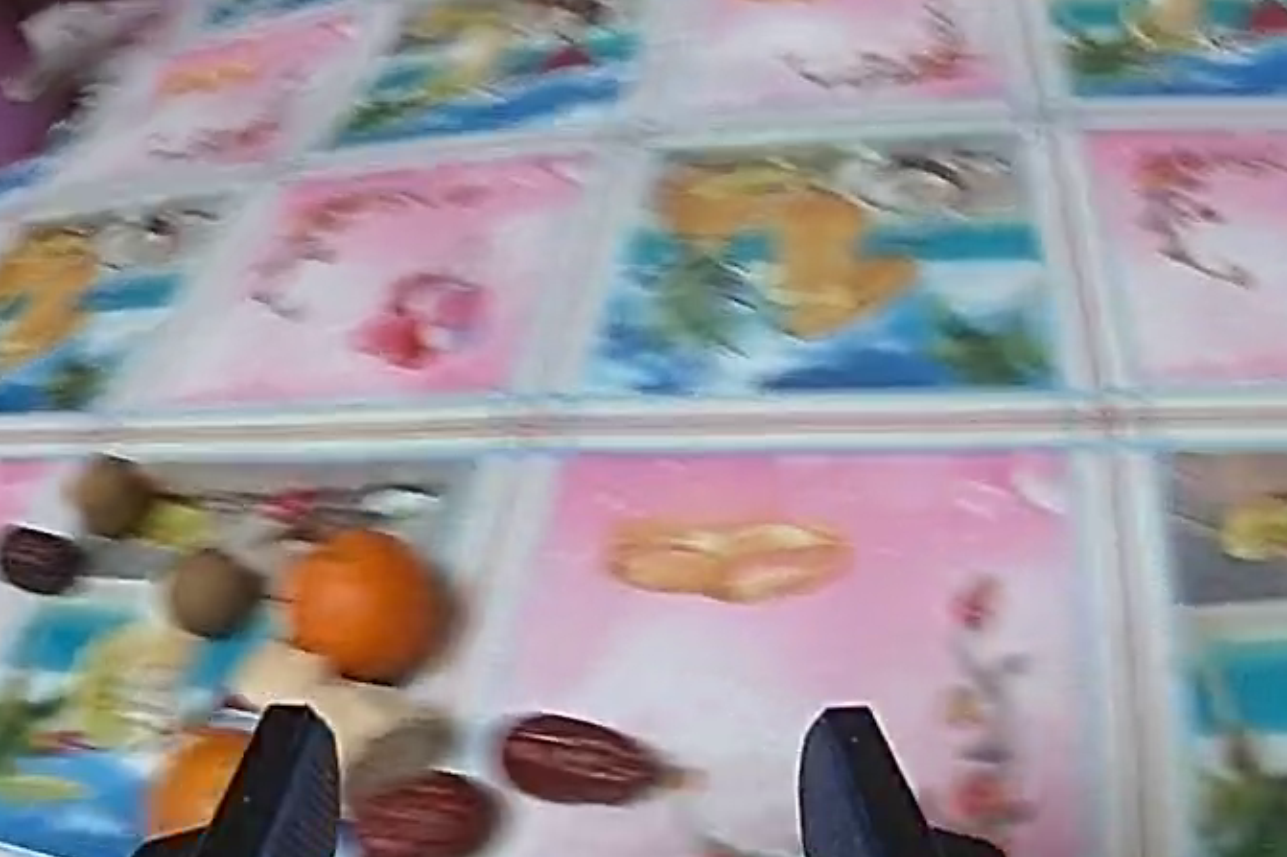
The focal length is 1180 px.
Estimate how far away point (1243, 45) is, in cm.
37.2
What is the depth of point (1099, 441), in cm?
26.0
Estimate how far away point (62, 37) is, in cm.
66.9
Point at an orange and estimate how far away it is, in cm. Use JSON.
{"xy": [363, 599], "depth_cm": 24.3}
